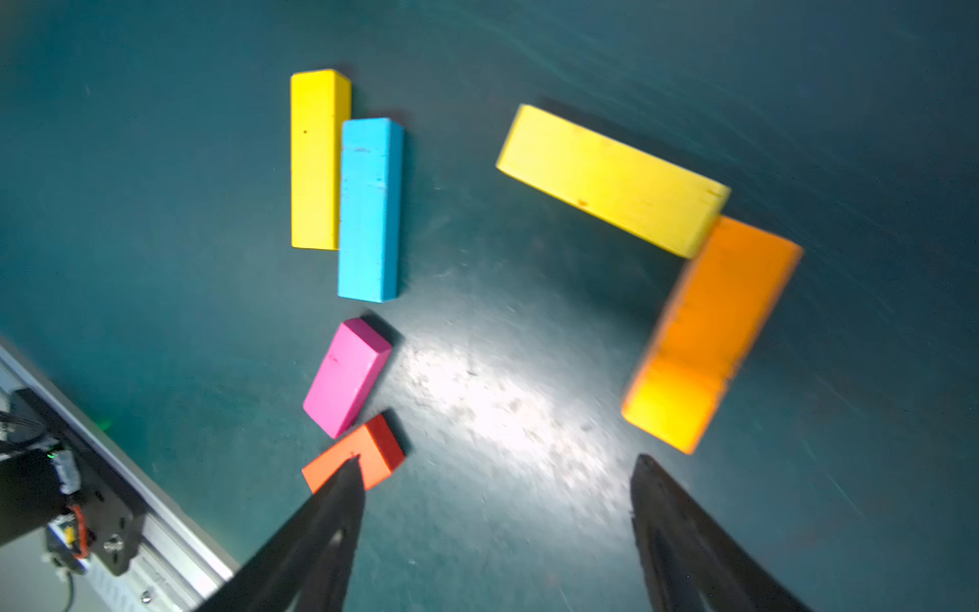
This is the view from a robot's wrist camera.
What is the distance between the camera and the orange bar @ column 710, row 334? About 13.7 centimeters.
How much higher or lower than the tool line is the orange bar @ column 710, row 334, as seen by the wrist camera? Up 1.3 centimeters.
Relative to the hand, does the orange bar @ column 710, row 334 fall on the left or right? Right.
